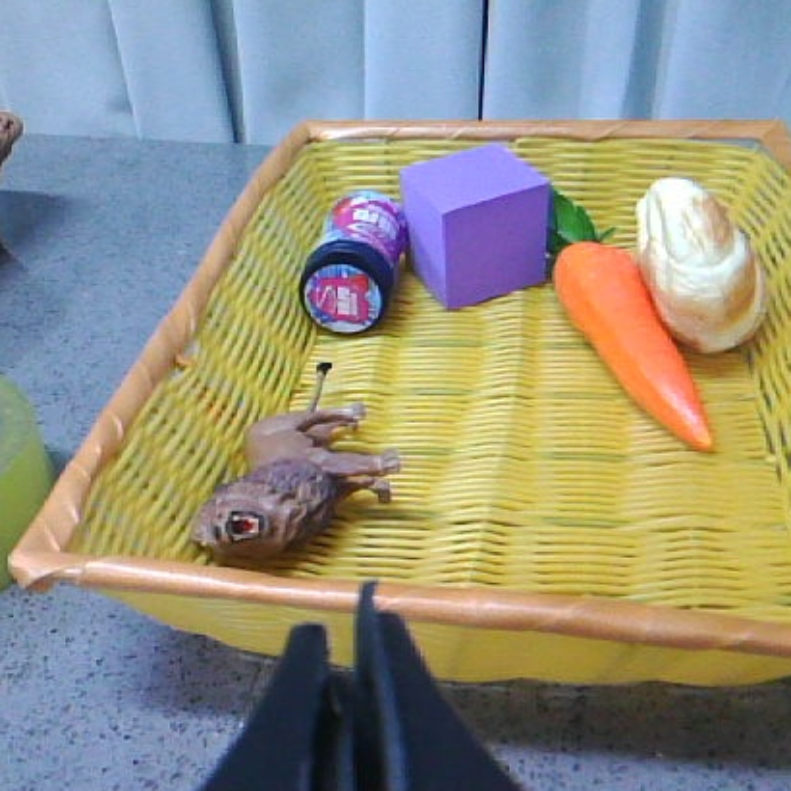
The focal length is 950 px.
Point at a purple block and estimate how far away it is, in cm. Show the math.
Position in the image: (477, 205)
Edge pixels: (462, 151), (498, 293)
Size in the image = sqrt((498 - 462)**2 + (293 - 151)**2) = 146 px
True size ~ 8.0 cm
Depth = focal length * true size / size in the image = 950 * 8.0 / 146 = 52.1 cm
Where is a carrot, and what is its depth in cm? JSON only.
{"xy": [600, 290], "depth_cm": 45.3}
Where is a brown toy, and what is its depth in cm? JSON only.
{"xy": [267, 512], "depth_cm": 33.6}
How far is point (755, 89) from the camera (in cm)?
65.3
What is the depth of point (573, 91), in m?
0.682
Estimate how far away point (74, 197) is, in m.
0.688
